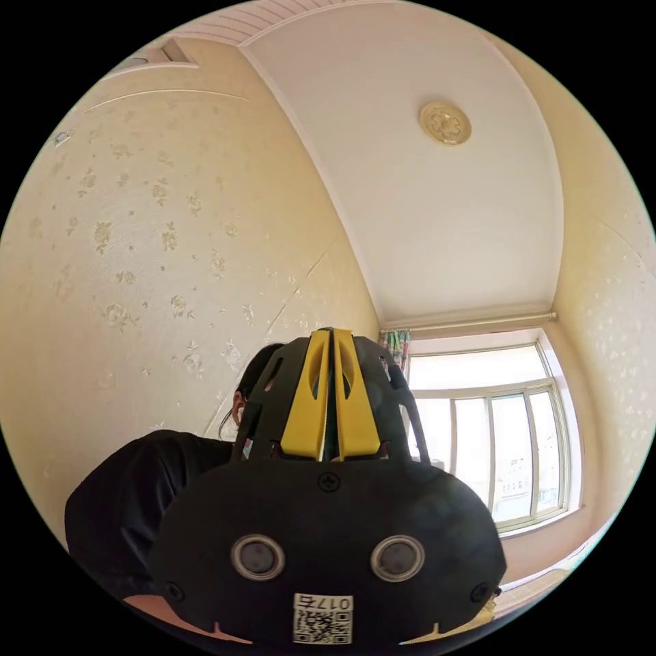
Which is the more faraway one, the surface at (225, 359) or the surface at (361, 164)? Use a full sentence.
Answer:
Comparing the surface at (361, 164) and the surface at (225, 359), the more distant object is the surface at (361, 164).
Depth reading at the surface at (445, 397)? [centimetres] No need to be exact. Use a full sentence.
Answer:
Seen from the camera, the surface at (445, 397) lies at a depth of 176 centimetres.
In three-dimensional space, how far apart are the surface at (391, 247) and the surface at (402, 341)? [centimetres] No need to be exact. Use a full sentence.
Answer:
The surface at (391, 247) and the surface at (402, 341) sit about 106 centimetres from each other.
